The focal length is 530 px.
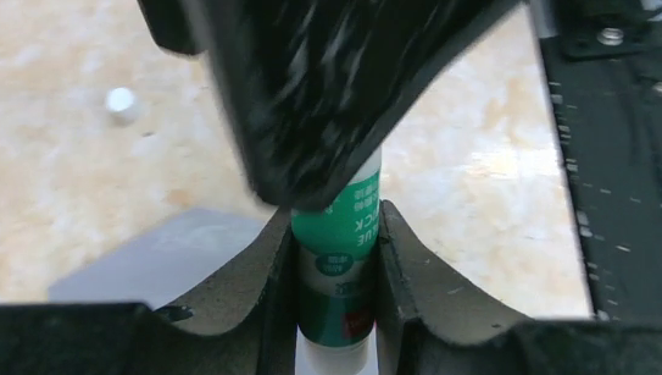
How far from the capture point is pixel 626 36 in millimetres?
385

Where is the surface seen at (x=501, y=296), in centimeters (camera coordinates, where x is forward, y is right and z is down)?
(35.4, 11.3, 7.2)

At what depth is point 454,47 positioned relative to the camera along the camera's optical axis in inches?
2.56

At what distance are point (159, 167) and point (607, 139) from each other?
1.076 ft

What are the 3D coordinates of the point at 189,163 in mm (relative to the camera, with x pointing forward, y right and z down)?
(394, -105, -19)

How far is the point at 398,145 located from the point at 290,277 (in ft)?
0.93

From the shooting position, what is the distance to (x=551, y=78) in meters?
0.39

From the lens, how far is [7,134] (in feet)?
1.35

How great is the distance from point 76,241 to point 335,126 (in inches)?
14.58

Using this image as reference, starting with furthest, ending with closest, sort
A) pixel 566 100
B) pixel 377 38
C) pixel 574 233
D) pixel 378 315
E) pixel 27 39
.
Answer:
pixel 27 39 → pixel 566 100 → pixel 574 233 → pixel 378 315 → pixel 377 38

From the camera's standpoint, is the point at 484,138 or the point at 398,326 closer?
the point at 398,326

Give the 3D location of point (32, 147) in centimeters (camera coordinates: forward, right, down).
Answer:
(40.7, -23.1, -3.1)

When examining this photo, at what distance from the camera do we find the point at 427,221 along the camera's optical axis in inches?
14.56

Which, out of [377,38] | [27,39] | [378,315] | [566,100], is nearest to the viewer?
[377,38]

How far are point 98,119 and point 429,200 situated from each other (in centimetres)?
26.2

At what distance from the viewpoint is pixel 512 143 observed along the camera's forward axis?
380 millimetres

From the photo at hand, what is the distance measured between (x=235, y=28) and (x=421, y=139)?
34.2 centimetres

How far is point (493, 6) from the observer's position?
6.1 centimetres

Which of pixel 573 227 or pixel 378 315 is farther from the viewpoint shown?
pixel 573 227

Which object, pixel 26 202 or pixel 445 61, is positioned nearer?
pixel 445 61

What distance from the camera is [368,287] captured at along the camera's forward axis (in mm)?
122

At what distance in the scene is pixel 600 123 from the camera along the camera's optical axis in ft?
1.23

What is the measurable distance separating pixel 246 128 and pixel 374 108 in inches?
0.66
